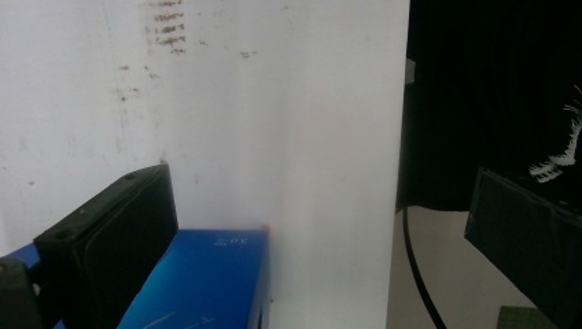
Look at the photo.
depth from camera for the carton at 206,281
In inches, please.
The depth is 9.8 in.
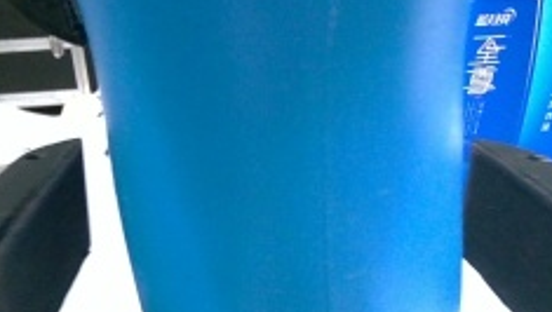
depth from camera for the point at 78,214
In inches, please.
The depth is 4.0 in.
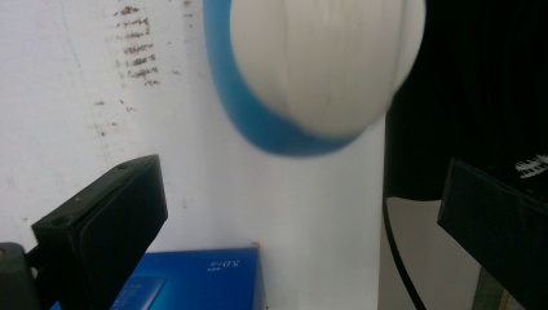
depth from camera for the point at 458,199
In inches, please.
The depth is 3.3 in.
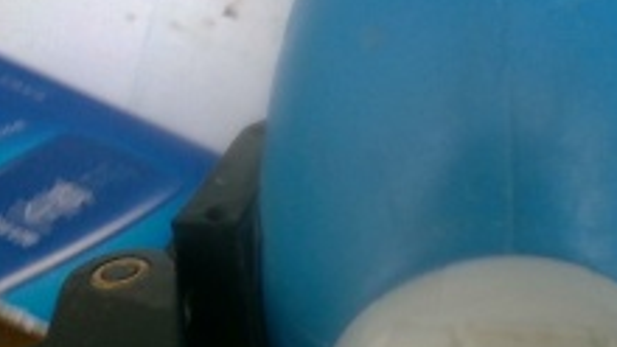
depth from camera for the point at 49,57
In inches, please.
The depth is 14.7 in.
